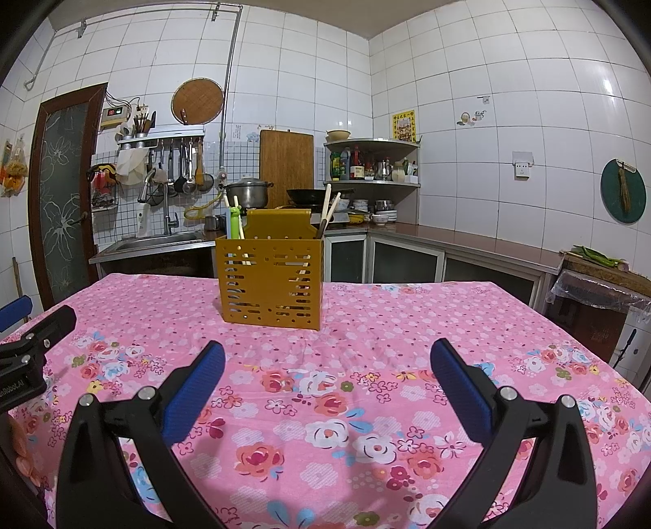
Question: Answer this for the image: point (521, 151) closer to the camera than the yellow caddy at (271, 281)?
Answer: Nope.

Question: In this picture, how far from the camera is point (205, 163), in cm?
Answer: It's about 141.6 centimeters away.

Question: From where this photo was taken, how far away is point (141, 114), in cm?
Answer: 104.6 centimeters from the camera.

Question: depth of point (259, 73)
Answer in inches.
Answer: Estimated at 56.0 inches.

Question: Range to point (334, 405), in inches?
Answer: The camera is 8.3 inches from point (334, 405).

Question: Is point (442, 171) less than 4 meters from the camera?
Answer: Yep.

